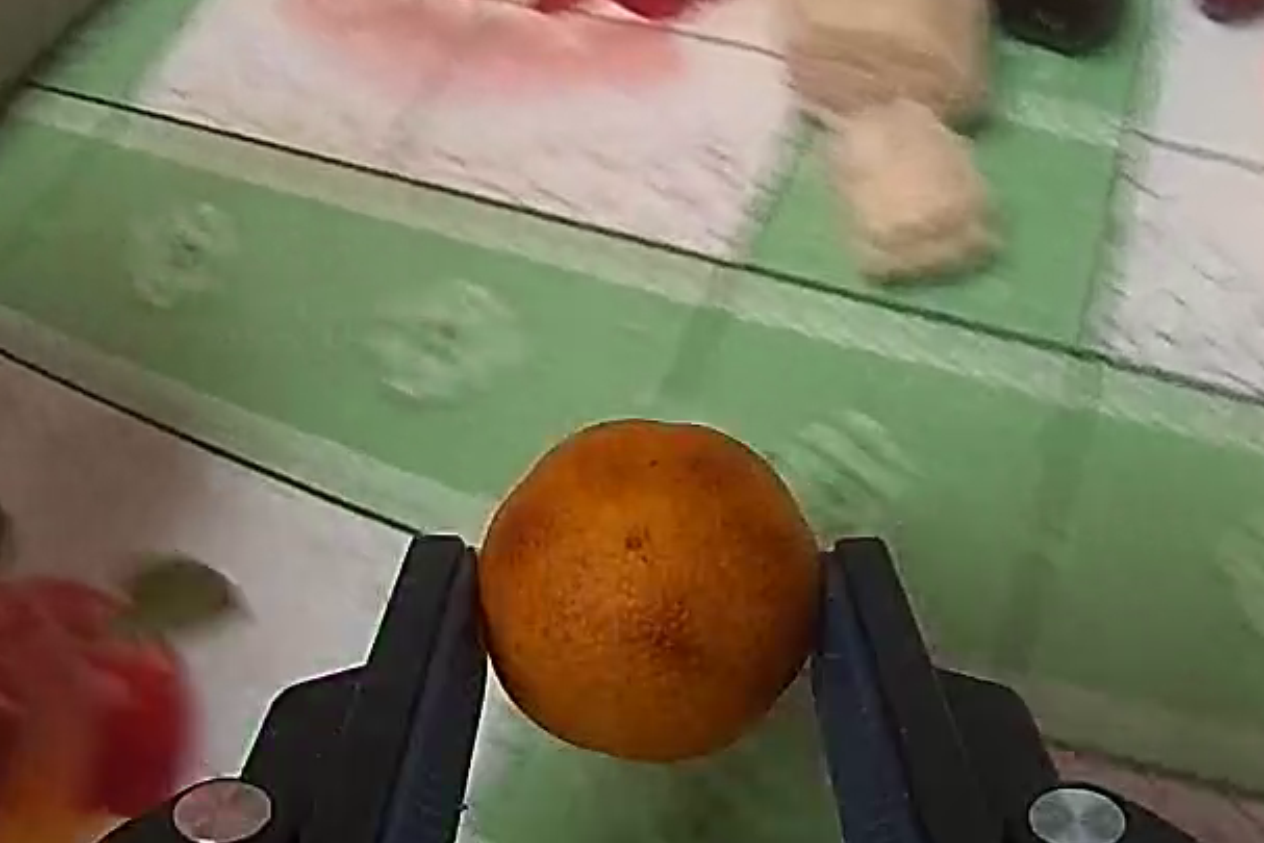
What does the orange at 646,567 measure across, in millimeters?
30 millimeters.
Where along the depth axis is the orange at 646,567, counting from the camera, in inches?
4.1 inches.
